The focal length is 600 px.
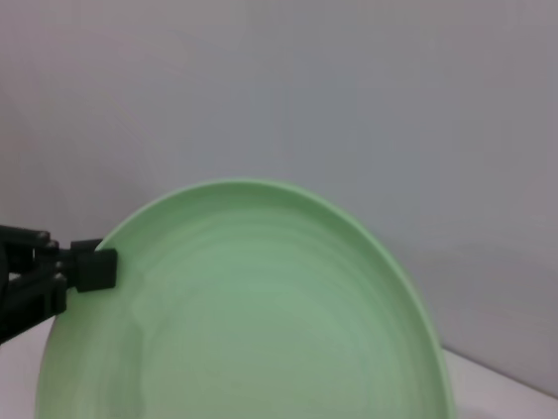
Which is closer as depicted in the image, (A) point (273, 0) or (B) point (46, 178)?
(A) point (273, 0)

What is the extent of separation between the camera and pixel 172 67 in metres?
0.545

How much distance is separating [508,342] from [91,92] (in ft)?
1.621

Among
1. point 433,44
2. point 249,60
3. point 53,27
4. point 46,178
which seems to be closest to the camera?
point 433,44

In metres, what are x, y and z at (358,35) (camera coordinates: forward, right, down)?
(0.393, 0.052, -0.115)

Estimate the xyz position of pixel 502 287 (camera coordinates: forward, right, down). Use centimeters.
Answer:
(42.0, 15.7, 5.5)

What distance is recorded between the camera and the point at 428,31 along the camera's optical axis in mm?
358

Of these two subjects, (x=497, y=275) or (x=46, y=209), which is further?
(x=46, y=209)

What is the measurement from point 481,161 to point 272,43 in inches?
7.01

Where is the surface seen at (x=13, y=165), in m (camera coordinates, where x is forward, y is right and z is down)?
(0.952, -0.410, -0.068)

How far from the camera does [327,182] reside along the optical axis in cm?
48.5

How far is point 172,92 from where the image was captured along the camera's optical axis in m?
0.564

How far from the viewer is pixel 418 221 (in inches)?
17.35

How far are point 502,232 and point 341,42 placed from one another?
167 millimetres

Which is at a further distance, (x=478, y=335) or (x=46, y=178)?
(x=46, y=178)

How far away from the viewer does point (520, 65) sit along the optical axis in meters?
0.330

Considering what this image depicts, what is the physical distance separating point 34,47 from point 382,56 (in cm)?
47.7

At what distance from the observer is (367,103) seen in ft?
1.368

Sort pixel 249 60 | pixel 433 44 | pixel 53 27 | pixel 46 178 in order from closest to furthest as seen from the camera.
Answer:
pixel 433 44 → pixel 249 60 → pixel 53 27 → pixel 46 178

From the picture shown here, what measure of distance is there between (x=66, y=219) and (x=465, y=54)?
2.358 ft

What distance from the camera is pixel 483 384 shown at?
46.1 cm

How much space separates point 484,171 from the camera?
38.1 centimetres

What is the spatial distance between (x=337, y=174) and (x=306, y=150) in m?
0.033
